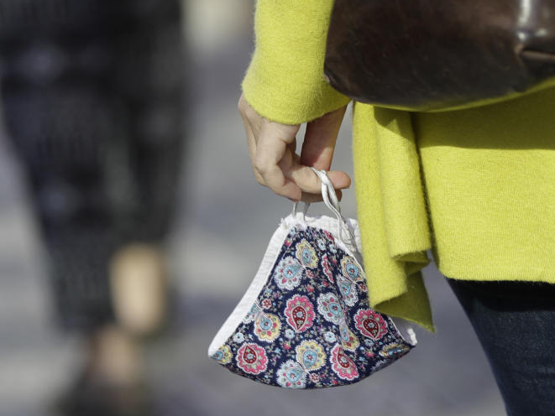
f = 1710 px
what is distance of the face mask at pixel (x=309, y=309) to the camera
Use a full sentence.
The distance from the camera to the face mask at pixel (x=309, y=309) comes out to 1088 millimetres.
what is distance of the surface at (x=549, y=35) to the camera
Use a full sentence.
The distance from the camera to the surface at (x=549, y=35) comes out to 847 millimetres.
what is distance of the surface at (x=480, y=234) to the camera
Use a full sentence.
The distance from the camera to the surface at (x=480, y=234) comes out to 965 millimetres.
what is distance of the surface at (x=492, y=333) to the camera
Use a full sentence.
The distance from the camera to the surface at (x=492, y=333) comes out to 1021 millimetres.
